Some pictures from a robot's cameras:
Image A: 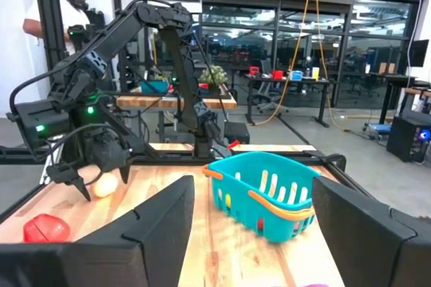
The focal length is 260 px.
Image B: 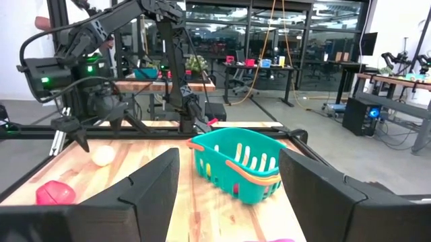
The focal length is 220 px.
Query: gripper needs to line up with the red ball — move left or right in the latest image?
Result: left
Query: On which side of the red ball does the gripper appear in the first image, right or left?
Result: right
